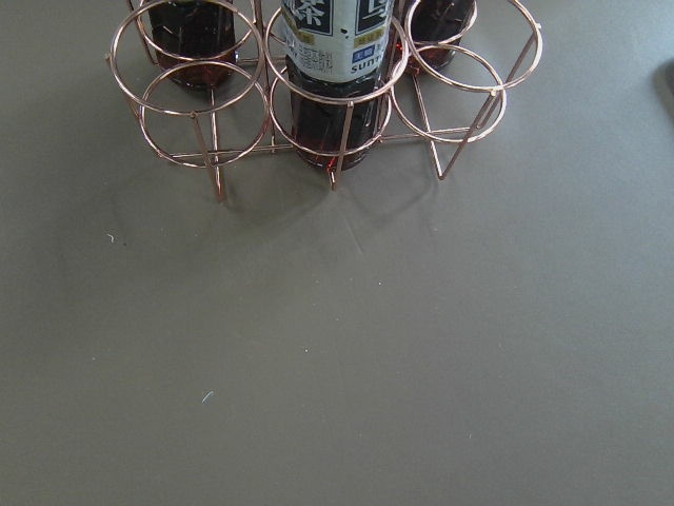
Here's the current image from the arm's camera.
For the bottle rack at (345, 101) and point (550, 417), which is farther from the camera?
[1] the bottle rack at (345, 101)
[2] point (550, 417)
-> 2
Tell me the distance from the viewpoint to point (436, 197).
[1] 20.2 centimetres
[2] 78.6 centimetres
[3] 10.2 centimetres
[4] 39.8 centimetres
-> 4
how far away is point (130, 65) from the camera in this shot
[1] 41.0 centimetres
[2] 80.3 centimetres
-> 1
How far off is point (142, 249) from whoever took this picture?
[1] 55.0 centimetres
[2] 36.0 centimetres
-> 2
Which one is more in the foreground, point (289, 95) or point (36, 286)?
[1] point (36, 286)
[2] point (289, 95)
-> 1
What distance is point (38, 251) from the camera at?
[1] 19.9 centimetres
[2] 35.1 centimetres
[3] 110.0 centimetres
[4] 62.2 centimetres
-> 2
